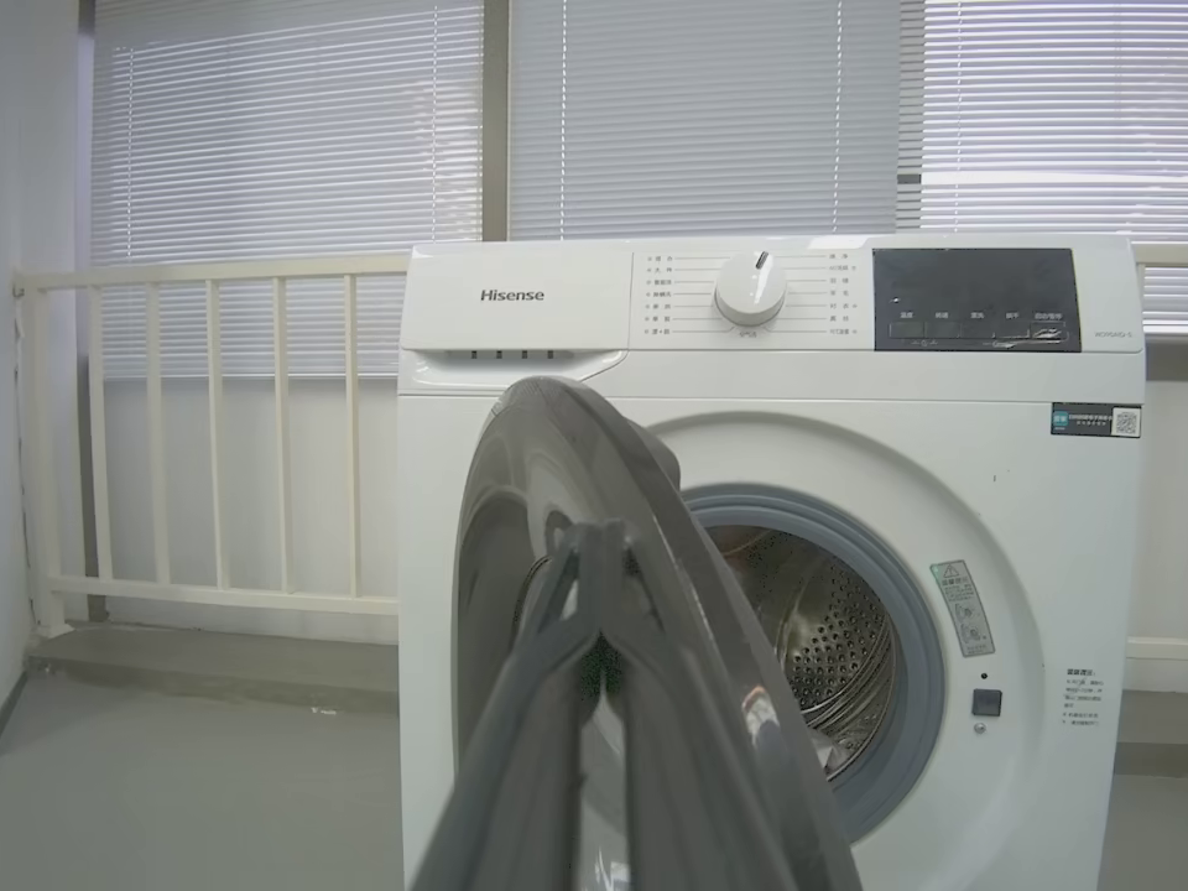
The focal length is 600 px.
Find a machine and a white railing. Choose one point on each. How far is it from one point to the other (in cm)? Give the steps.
Machine: pixel (882, 381), depth ≈ 45.4 cm
White railing: pixel (41, 288), depth ≈ 119.3 cm
Gap across the image ≈ 142.8 cm
Depth gap = 119.3 - 45.4 = 73.9 cm
Total distance = √(gap across the image² + depth gap²) = √(142.8² + 73.9²) = 160.8 cm
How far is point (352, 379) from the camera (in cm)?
116.6
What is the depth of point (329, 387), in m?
1.20
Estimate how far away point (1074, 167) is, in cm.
109.7
